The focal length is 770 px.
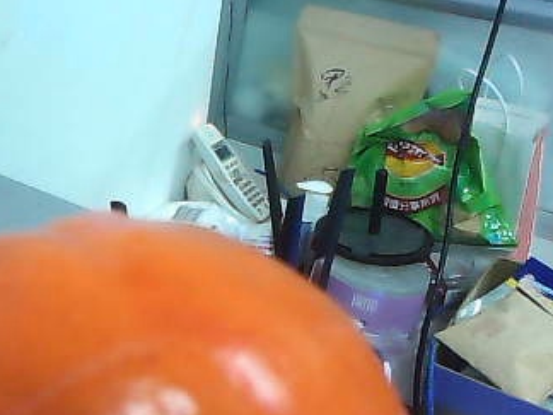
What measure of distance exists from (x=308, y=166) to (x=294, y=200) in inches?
15.80

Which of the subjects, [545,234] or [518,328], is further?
[545,234]

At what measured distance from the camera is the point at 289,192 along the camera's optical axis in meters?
1.03

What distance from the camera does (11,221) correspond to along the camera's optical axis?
17.92 inches

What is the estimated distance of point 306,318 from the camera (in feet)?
0.28

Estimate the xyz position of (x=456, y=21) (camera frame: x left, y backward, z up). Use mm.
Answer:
(-238, -1060, 249)

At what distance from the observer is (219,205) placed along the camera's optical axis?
105.6 centimetres

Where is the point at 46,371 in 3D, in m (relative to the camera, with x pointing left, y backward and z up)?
(0.020, -0.065, -0.014)

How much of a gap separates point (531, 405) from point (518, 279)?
0.26 meters

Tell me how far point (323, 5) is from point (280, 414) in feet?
3.66

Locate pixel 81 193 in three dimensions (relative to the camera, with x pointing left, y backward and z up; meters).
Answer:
(0.226, -0.878, 0.015)

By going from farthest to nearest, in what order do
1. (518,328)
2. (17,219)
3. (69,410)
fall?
(518,328) → (17,219) → (69,410)

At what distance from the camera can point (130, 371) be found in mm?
67

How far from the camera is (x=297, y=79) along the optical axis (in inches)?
42.80

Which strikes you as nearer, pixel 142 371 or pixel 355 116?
pixel 142 371

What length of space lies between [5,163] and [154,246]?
2.352 feet

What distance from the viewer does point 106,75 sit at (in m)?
0.85

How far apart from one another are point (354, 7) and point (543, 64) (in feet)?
0.87

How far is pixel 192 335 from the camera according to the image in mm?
73

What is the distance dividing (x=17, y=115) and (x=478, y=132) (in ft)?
1.79

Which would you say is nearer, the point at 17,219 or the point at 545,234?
the point at 17,219

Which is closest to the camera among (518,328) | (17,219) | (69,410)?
(69,410)

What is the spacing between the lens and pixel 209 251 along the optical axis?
8.8 cm
